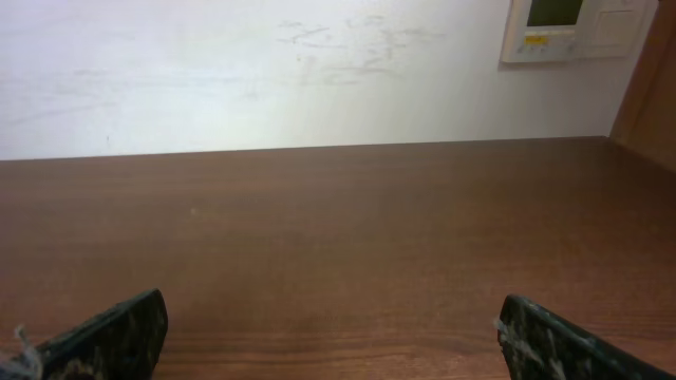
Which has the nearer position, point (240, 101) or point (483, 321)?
point (483, 321)

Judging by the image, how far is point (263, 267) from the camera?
0.358 m

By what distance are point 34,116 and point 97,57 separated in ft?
0.538

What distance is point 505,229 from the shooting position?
1.323 ft

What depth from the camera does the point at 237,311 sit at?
309 millimetres

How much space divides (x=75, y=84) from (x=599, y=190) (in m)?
0.814

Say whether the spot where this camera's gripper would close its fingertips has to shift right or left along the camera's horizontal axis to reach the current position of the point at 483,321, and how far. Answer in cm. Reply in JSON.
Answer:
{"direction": "right", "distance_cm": 12.7}

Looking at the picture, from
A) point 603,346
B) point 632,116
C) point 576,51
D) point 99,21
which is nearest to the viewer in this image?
point 603,346

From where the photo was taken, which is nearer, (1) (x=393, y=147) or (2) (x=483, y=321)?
(2) (x=483, y=321)

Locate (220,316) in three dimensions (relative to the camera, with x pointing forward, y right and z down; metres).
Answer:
(0.305, -0.102, 0.114)

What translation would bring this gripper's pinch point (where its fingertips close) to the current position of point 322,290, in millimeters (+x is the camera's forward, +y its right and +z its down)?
(233, -12, 63)

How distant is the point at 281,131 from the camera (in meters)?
0.611

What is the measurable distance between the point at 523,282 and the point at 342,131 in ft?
1.266

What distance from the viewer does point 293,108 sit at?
591 millimetres

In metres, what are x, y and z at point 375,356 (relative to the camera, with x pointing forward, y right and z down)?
(0.267, 0.032, 0.131)

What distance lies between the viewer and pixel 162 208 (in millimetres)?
461

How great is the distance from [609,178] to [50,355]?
25.08 inches

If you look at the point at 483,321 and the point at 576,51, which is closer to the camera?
the point at 483,321

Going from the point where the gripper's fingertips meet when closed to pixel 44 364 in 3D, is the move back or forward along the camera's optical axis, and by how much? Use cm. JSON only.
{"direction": "back", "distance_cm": 3.7}

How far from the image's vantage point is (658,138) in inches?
21.71

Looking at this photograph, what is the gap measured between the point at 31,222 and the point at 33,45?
0.281 m

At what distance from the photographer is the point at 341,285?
13.10 inches

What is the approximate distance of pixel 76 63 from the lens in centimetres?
53.6

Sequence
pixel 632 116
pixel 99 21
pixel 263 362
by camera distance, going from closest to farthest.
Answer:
pixel 263 362, pixel 99 21, pixel 632 116

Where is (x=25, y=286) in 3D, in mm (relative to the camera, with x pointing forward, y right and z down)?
(342, -311, 99)

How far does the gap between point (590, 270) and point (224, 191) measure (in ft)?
1.484

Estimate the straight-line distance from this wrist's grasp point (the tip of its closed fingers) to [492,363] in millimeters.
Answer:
226
